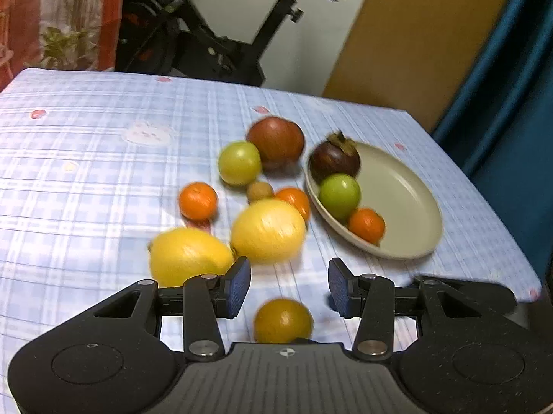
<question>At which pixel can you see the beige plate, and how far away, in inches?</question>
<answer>[412, 202], 15.2in</answer>
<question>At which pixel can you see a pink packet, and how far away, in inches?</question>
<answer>This photo doesn't show any pink packet.</answer>
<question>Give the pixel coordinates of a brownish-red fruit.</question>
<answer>[276, 143]</answer>
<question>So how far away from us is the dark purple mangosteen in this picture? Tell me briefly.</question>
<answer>The dark purple mangosteen sits 12.7in from the camera.</answer>
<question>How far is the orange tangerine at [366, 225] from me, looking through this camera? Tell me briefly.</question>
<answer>The orange tangerine at [366, 225] has a depth from the camera of 11.1in.</answer>
